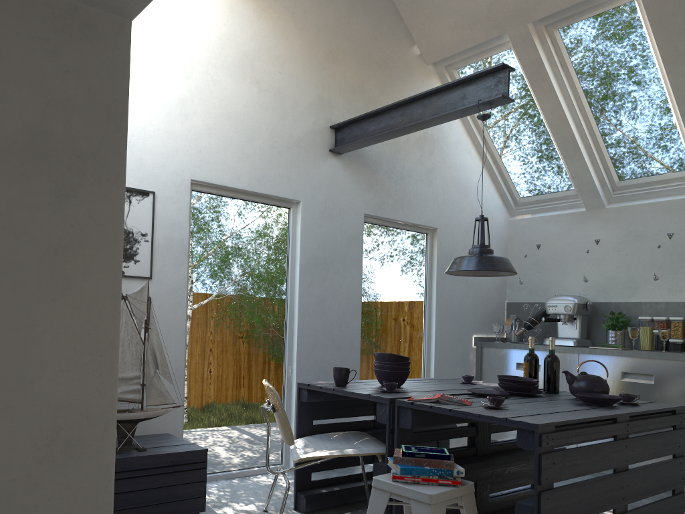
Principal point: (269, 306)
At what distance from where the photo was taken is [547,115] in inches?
204

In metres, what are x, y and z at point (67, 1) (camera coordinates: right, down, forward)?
(-0.61, -0.94, 1.79)

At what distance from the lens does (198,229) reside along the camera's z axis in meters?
4.19

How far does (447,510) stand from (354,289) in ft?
7.09

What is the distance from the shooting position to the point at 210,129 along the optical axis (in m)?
4.15

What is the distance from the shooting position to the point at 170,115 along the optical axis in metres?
3.97

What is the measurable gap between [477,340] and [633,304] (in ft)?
4.57

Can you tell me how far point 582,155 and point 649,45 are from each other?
1.02 meters

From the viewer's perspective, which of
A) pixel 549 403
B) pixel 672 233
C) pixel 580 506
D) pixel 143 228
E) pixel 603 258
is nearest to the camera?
pixel 580 506

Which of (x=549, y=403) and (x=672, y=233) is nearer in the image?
(x=549, y=403)

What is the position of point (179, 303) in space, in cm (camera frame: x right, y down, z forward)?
(-62, -2, 400)

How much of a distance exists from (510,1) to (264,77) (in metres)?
2.10

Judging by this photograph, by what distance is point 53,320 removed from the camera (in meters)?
1.77

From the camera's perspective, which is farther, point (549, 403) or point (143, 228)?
point (143, 228)

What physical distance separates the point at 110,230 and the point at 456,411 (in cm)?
175

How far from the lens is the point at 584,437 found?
257 centimetres

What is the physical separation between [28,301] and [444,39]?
4.82 metres

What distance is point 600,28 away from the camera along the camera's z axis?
458 cm

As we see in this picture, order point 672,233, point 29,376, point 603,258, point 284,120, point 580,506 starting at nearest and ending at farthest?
point 29,376 < point 580,506 < point 284,120 < point 672,233 < point 603,258

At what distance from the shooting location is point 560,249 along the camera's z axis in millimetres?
5814

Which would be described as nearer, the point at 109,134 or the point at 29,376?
the point at 29,376

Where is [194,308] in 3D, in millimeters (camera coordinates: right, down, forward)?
(-537, 9, 4177)

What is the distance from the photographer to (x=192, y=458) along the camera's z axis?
3347 mm
